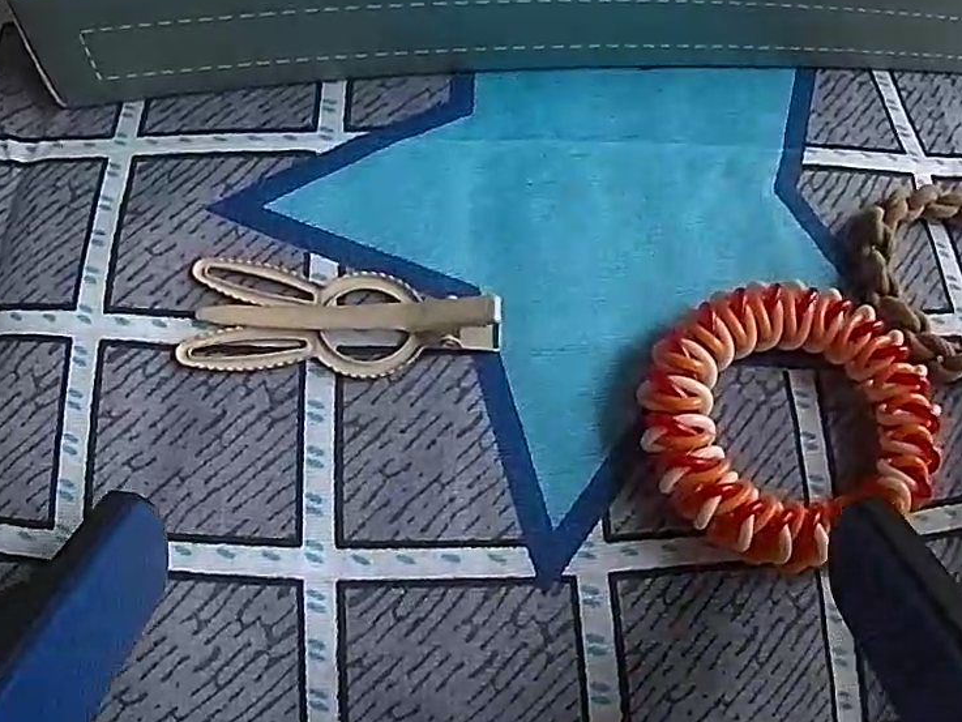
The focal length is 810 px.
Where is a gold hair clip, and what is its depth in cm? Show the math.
Position in the image: (359, 321)
Edge pixels: (195, 312), (498, 341)
Span in the image = √((498 - 195)² + (341 - 312)²) = 304 px
True span ≈ 5.4 cm
Distance from the camera = focal length · true span / span in the image = 810 · 5.4 / 304 = 14.4 cm
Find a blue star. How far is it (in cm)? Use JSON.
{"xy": [591, 197], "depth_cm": 15.3}
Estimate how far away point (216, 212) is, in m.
0.145
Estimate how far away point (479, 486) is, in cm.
12.7
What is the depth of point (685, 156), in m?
0.160
